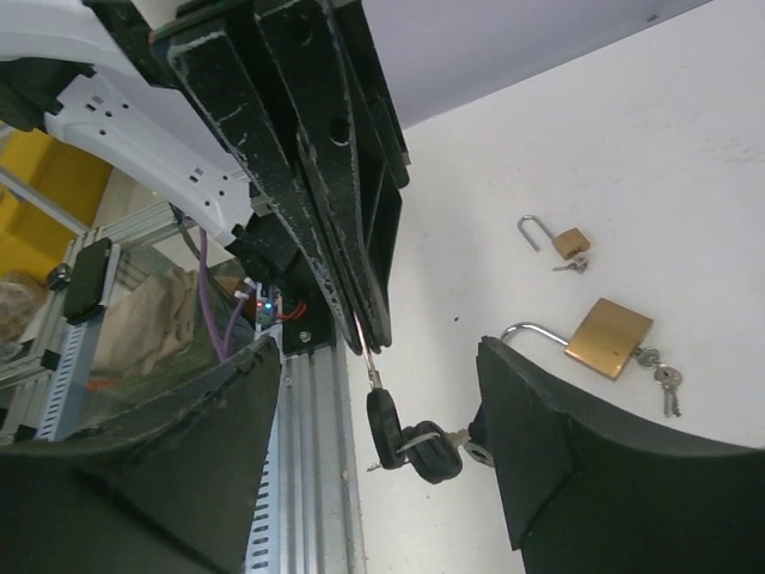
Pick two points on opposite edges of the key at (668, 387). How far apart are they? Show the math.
True span: about 4.3 cm
Opposite edges: (668, 366), (668, 416)
Span in pixels = 416 - 366 = 50 px
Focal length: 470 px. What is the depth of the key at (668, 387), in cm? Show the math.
Depth = focal length * true span / span in pixels = 470 * 4.3 / 50 = 40.4 cm
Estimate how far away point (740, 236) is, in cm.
44.0
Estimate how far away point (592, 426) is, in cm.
7.8
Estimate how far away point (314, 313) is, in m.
0.581
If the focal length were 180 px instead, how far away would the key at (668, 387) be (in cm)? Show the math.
Depth = focal length * true span / span in pixels = 180 * 4.3 / 50 = 15.5 cm
